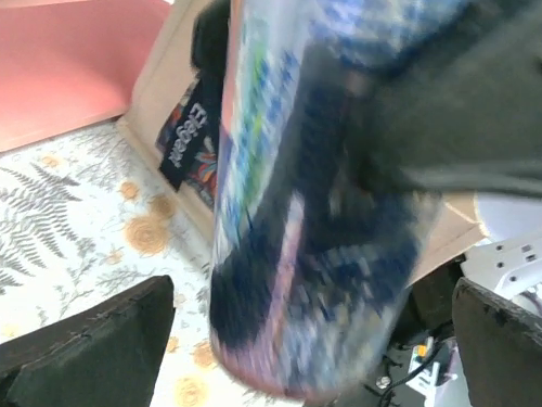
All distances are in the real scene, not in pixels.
Distance (point column 322, row 210, point column 537, row 274): 439 millimetres.
point column 414, row 8 vs point column 537, row 274 nearer: Point column 414, row 8.
distance point column 363, row 281 to point column 99, row 106: 499 millimetres.
line length point column 158, row 237 to point column 414, row 8: 470 millimetres.
